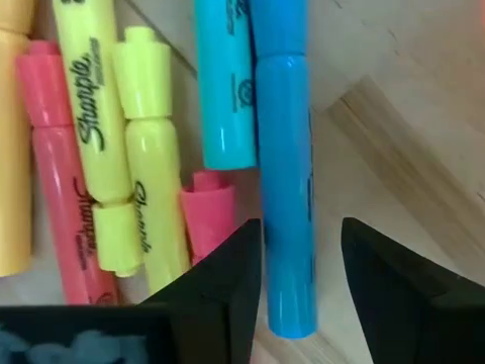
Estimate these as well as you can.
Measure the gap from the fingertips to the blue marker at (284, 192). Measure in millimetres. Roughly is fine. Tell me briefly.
approx 18 mm
